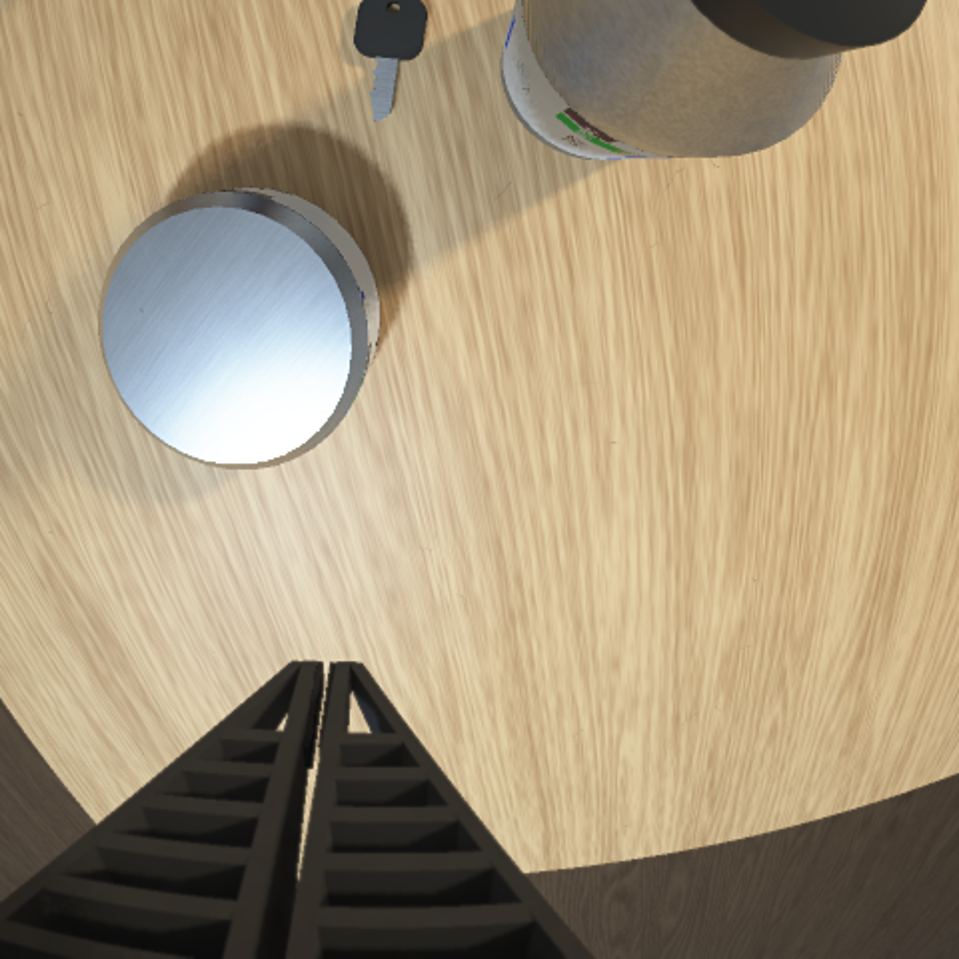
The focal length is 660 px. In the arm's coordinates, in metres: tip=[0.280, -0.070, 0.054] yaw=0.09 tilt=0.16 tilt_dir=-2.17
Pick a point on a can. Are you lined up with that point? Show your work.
Can: pixel (238, 326)
Spot straight below the gripper: (409, 372)
Gap right in the image ≈ -0.045 m
Gap up in the image ≈ 0.023 m
Image right, in the arm's axes = (cos(yaw), sin(yaw)) = (cos(0.09), sin(0.09)) = (0.996, 0.090)
Image up, in the arm's axes = (-sin(yaw), cos(yaw)) = (-0.090, 0.996)
Move = gap right × image right + gap up × image up = -0.045 × (0.996, 0.090) + 0.023 × (-0.090, 0.996) = (-0.047, 0.019) m
Goal = tip + move = (0.280, -0.070) + (-0.047, 0.019) = (0.233, -0.051) m
Distance to move = √((-0.047)² + 0.019²) = 0.051 m
Lined up (within 0.02 m)? 0.051 ≥ 0.02, so no
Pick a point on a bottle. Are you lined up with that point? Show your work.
Bottle: pixel (682, 70)
Spot straight below the gripper: (409, 372)
Gap right in the image ≈ 0.046 m
Gap up in the image ≈ 0.083 m
Image right, in the arm's axes = (cos(yaw), sin(yaw)) = (cos(0.09), sin(0.09)) = (0.996, 0.090)
Image up, in the arm's axes = (-sin(yaw), cos(yaw)) = (-0.090, 0.996)
Move = gap right × image right + gap up × image up = 0.046 × (0.996, 0.090) + 0.083 × (-0.090, 0.996) = (0.038, 0.087) m
Goal = tip + move = (0.280, -0.070) + (0.038, 0.087) = (0.318, 0.017) m
Distance to move = √(0.038² + 0.087²) = 0.095 m
Lined up (within 0.02 m)? 0.095 ≥ 0.02, so no
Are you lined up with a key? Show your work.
Key: pixel (388, 44)
Spot straight below the gripper: (409, 372)
Gap right in the image ≈ -0.008 m
Gap up in the image ≈ 0.105 m
Image right, in the arm's axes = (cos(yaw), sin(yaw)) = (cos(0.09), sin(0.09)) = (0.996, 0.090)
Image up, in the arm's axes = (-sin(yaw), cos(yaw)) = (-0.090, 0.996)
Move = gap right × image right + gap up × image up = -0.008 × (0.996, 0.090) + 0.105 × (-0.090, 0.996) = (-0.017, 0.104) m
Goal = tip + move = (0.280, -0.070) + (-0.017, 0.104) = (0.263, 0.034) m
Distance to move = √((-0.017)² + 0.104²) = 0.105 m
Lined up (within 0.02 m)? 0.105 ≥ 0.02, so no
